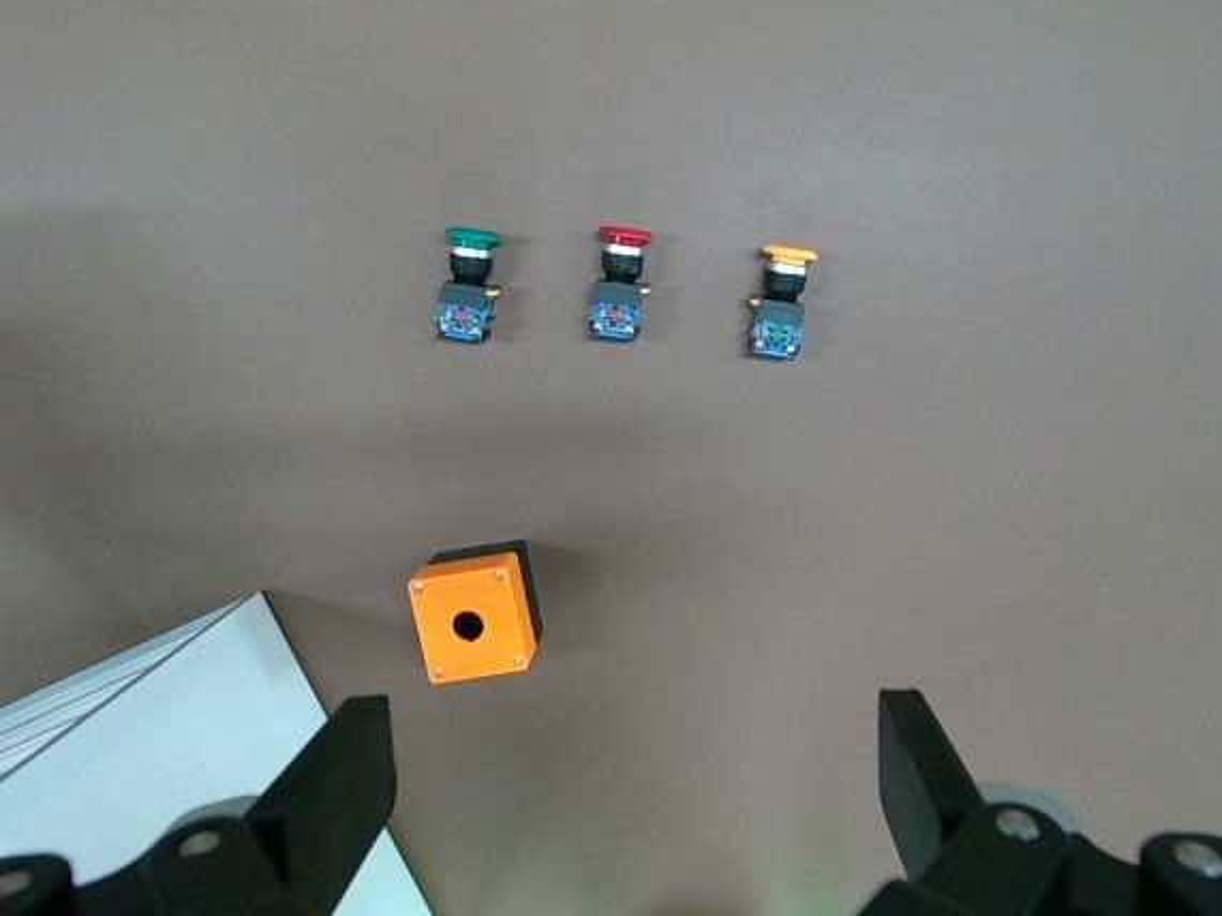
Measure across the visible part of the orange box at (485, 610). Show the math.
True span: about 8.4 cm
Edge pixels: (416, 622), (536, 602)
Apparent span = sqrt((536 - 416)^2 + (622 - 602)^2) = 122 px
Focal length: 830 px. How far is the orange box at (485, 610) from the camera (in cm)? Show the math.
Distance from the camera = focal length * true span / apparent span = 830 * 8.4 / 122 = 57.1 cm
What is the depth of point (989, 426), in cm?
61.6
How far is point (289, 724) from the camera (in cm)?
59.6
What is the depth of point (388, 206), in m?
0.59
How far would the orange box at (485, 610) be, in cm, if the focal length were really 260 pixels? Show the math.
Distance from the camera = focal length * true span / apparent span = 260 * 8.4 / 122 = 17.9 cm
